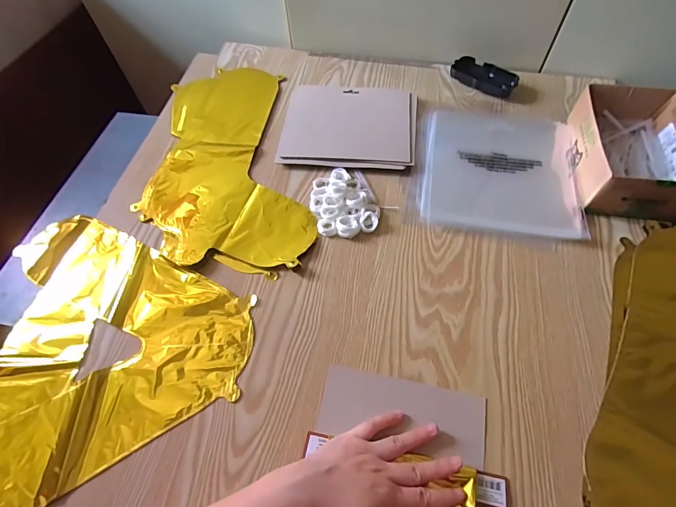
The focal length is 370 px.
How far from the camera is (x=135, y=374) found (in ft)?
1.356

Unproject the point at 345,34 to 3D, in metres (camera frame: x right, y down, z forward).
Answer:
(0.015, -0.423, 0.719)

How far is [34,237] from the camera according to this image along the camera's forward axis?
545 millimetres

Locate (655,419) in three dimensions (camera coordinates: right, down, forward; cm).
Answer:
(31.4, 16.4, 36.8)

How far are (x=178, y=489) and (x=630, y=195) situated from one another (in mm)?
604

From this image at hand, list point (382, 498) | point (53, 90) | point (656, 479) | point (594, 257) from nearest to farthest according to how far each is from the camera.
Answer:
point (382, 498)
point (656, 479)
point (594, 257)
point (53, 90)

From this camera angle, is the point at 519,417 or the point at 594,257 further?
the point at 594,257

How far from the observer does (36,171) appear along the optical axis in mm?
987

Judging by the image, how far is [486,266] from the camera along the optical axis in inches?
18.48

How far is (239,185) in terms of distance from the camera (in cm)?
55.4

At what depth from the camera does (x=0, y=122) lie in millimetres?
901

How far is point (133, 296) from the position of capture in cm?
46.1

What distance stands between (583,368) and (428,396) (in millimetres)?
171

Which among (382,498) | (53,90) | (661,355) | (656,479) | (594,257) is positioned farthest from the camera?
(53,90)

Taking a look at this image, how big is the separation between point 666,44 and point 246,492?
3.745ft

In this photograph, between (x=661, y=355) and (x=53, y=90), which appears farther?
(x=53, y=90)

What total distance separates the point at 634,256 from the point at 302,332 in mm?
423

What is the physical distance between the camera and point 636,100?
21.30 inches

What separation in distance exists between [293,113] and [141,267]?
1.103 ft

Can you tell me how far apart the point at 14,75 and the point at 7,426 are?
0.940 meters

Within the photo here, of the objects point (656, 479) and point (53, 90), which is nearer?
point (656, 479)

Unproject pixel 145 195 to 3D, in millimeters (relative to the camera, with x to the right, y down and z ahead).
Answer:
(-288, -86, 557)

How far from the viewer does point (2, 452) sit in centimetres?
38.1
